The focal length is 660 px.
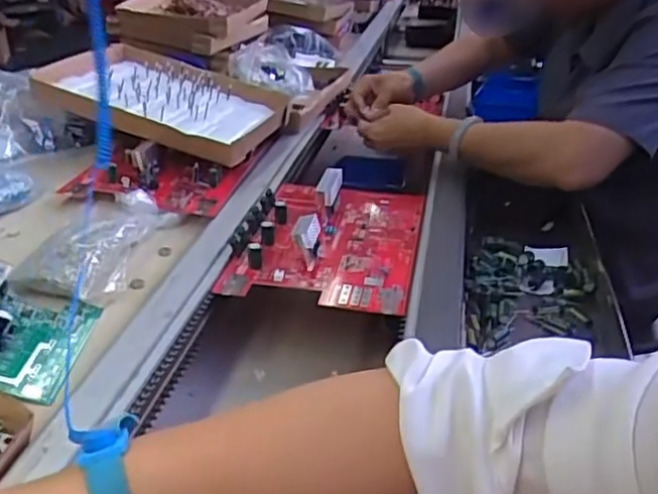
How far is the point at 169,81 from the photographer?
1030mm

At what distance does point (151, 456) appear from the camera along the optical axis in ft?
1.152

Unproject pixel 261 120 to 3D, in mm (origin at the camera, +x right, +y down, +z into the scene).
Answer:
(-105, -197, 1028)

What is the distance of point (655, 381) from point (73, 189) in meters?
0.719

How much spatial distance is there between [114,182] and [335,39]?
3.030 ft

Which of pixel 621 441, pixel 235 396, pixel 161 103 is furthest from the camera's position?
pixel 161 103

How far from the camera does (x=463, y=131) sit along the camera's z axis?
860 millimetres

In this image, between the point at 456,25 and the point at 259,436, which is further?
the point at 456,25

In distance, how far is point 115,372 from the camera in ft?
1.776

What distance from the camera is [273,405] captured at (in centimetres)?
37.0

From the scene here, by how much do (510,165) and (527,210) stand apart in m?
0.128

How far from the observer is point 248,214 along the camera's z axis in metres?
0.806

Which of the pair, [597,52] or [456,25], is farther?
[456,25]

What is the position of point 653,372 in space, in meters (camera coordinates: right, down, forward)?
(0.151, 0.059, 0.307)

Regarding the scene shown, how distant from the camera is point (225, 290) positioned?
691mm

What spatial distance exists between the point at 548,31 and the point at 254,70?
0.519m

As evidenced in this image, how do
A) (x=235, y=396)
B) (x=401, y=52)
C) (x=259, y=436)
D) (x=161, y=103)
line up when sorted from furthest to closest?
(x=401, y=52)
(x=161, y=103)
(x=235, y=396)
(x=259, y=436)

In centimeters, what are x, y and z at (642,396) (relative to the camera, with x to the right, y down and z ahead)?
(14.3, 6.8, 30.0)

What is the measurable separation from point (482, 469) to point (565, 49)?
806 millimetres

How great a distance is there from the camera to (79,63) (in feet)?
3.025

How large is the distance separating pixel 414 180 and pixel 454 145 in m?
0.216

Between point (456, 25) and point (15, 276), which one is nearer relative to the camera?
point (15, 276)

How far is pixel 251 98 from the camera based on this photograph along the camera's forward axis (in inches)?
43.40
